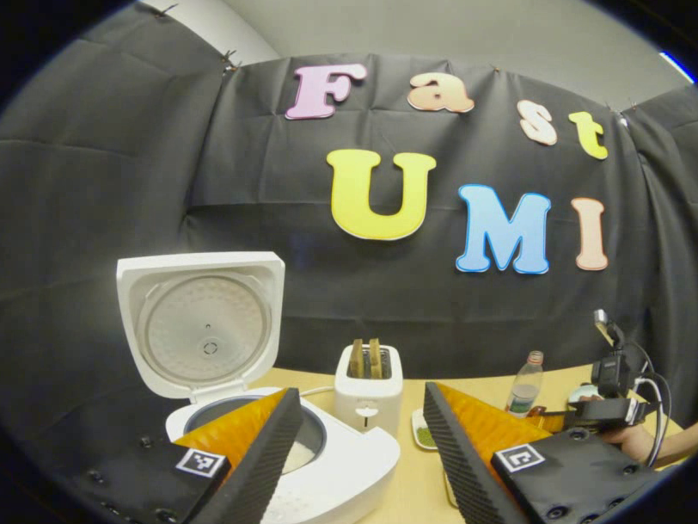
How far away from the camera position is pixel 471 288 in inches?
32.90

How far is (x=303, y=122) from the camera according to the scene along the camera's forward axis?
87.8 cm

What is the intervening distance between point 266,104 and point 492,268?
1.086 metres

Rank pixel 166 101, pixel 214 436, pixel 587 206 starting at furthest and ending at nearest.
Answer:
pixel 587 206, pixel 166 101, pixel 214 436

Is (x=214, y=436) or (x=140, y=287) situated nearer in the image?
(x=214, y=436)

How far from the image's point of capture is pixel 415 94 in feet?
2.785

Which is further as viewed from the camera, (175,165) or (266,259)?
(175,165)

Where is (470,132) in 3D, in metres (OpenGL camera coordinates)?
(0.433, 0.539, -0.820)

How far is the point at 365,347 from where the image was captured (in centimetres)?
62.2

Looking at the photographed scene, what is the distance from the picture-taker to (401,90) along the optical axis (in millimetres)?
853

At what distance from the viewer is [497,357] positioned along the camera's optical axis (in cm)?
83.1

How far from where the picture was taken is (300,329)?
89.7 centimetres

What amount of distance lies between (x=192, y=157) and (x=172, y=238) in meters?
0.353

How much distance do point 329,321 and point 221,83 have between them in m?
1.226

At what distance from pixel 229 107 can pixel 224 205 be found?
1.626ft

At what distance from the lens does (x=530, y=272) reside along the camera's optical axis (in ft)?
2.631

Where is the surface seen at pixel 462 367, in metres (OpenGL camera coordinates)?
(0.407, -0.428, -0.854)

